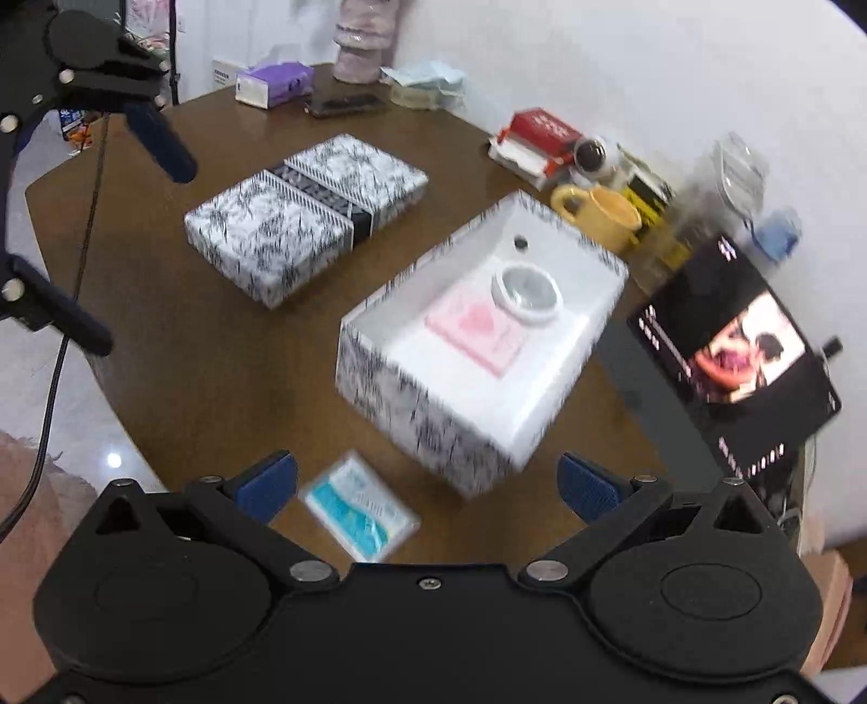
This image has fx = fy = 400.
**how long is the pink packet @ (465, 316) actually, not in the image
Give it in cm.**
Looks like 9.7 centimeters.

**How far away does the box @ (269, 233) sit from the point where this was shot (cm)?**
It's 38.6 centimeters away.

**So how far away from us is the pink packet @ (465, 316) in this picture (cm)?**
Close to 41.3 centimeters.

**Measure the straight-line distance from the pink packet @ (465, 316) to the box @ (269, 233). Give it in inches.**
I'd say 8.8 inches.

